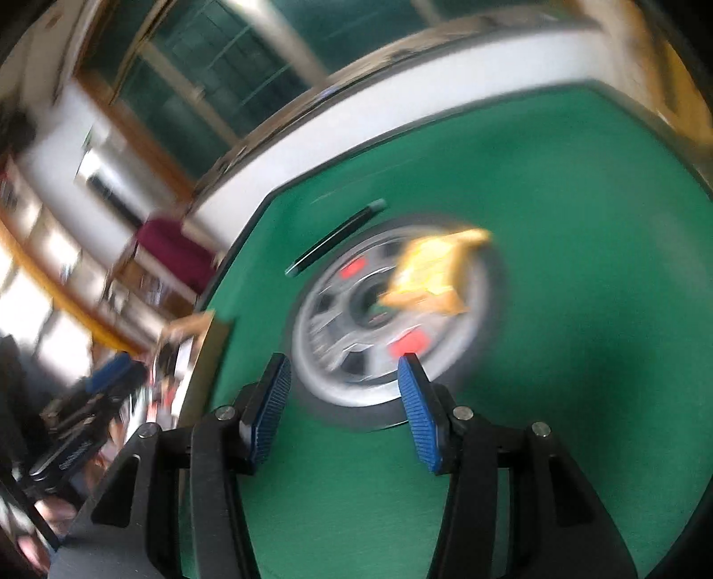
Operator: Distance of point (273, 380) from the lens?
Robot: Approximately 10.0 cm
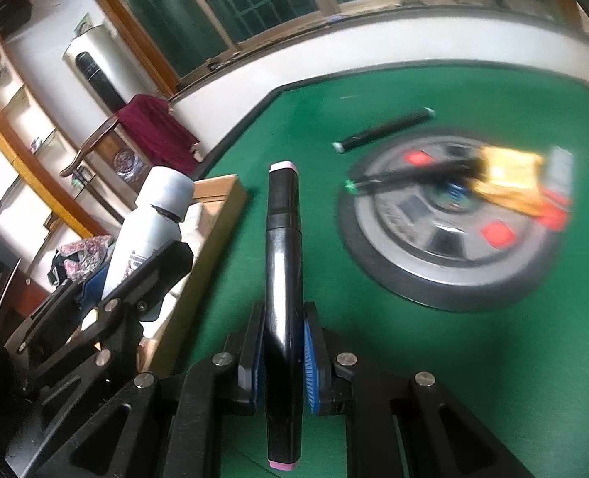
Operator: Distance of point (444, 180) from the lens?
Robot: Approximately 20.4 cm
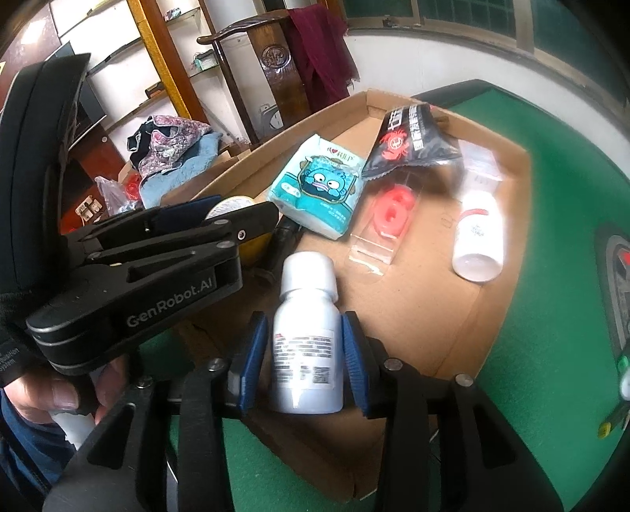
Operator: Distance of point (228, 112) from the lens?
Robot: Approximately 139.4 cm
